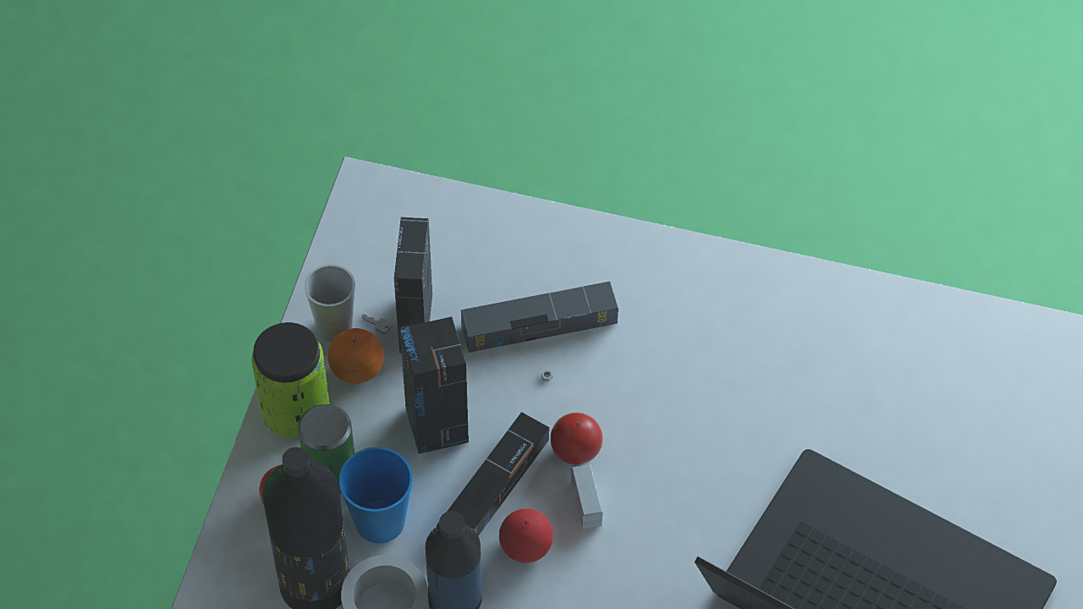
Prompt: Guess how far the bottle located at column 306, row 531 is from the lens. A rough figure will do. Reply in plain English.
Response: It's about 2.6 m away.

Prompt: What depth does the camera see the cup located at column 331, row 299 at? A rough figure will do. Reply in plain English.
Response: It's 3.0 m away.

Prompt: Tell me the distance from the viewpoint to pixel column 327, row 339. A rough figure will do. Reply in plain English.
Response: Roughly 3.0 m.

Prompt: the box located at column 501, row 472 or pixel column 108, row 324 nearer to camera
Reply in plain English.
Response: The box located at column 501, row 472.

